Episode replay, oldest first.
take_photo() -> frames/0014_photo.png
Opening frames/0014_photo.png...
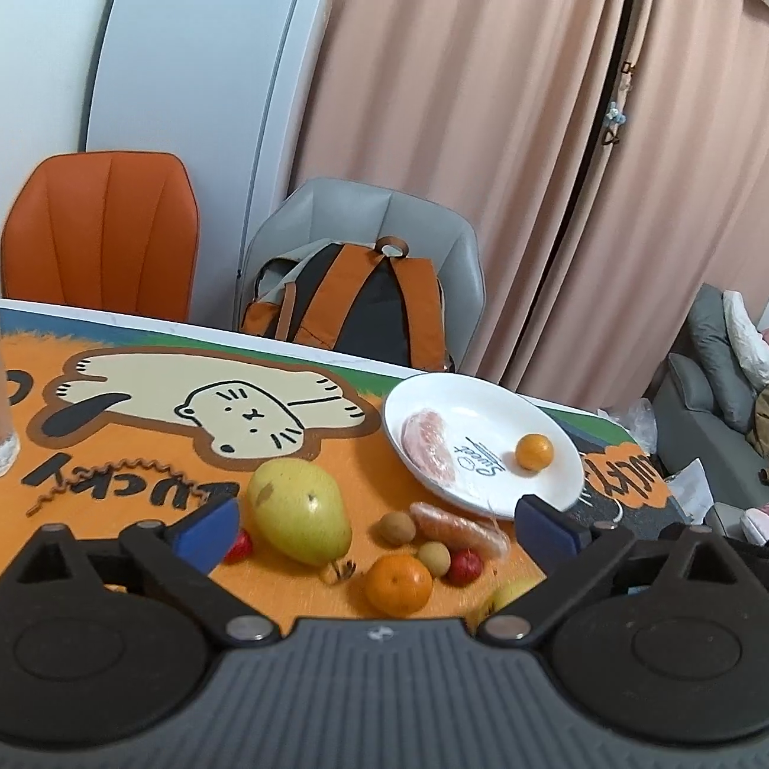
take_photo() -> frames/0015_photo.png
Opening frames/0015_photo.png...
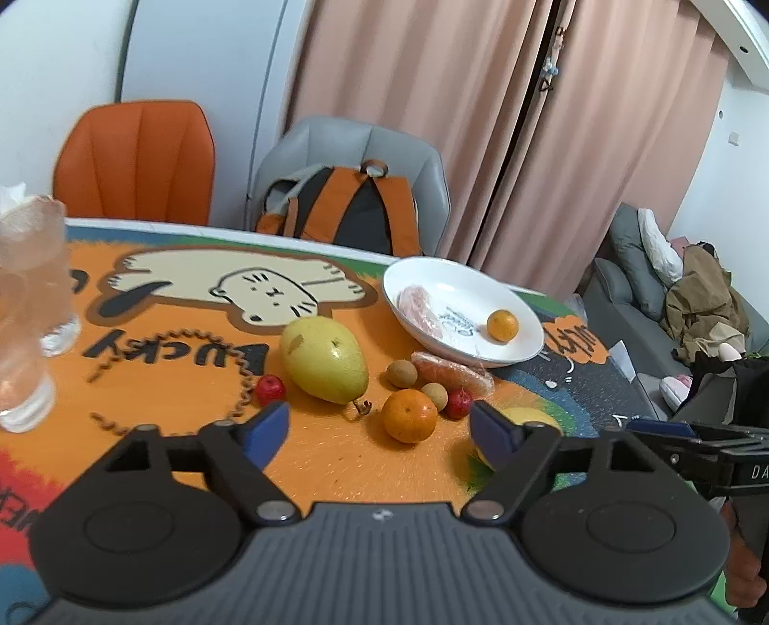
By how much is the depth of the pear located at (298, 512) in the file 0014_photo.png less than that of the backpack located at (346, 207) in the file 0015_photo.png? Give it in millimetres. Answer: 469 mm
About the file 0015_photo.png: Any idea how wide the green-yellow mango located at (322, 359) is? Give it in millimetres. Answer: 75 mm
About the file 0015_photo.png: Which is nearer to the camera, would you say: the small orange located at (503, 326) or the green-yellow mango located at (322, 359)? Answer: the green-yellow mango
